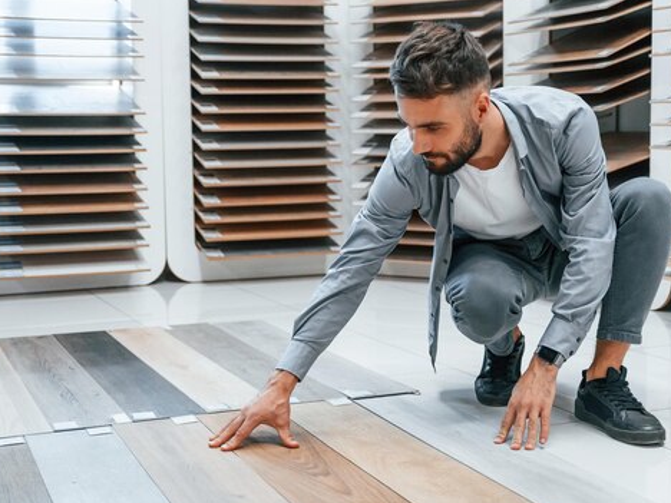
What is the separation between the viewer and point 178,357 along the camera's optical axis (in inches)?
113

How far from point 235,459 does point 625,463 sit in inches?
27.4

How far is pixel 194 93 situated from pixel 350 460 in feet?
8.22

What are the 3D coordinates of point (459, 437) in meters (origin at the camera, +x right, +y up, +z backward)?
(0.24, -0.36, -2.13)

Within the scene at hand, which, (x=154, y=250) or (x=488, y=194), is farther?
(x=154, y=250)

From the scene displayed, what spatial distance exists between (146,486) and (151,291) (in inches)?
90.2

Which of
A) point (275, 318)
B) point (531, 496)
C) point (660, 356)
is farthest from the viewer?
point (275, 318)

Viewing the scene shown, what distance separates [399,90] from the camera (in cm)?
194

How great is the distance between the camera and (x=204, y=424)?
2217 millimetres

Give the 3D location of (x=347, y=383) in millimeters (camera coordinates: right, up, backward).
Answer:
(28, -306, -2580)

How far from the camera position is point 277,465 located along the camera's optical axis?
194cm

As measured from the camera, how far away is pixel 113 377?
104 inches

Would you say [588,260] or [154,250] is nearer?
[588,260]

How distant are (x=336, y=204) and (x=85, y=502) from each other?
271cm

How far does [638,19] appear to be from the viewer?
3666 mm

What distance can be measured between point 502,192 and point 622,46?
1407 millimetres

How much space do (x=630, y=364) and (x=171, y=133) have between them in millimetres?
2090

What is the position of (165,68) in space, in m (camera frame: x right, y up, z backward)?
(-0.63, 0.68, -4.13)

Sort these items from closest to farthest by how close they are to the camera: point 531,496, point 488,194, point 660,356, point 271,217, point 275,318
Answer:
1. point 531,496
2. point 488,194
3. point 660,356
4. point 275,318
5. point 271,217

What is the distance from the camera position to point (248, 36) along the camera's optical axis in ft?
13.6

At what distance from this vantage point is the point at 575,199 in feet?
6.92

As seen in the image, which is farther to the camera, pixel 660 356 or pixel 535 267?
pixel 660 356

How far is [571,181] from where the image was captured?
2.11 meters
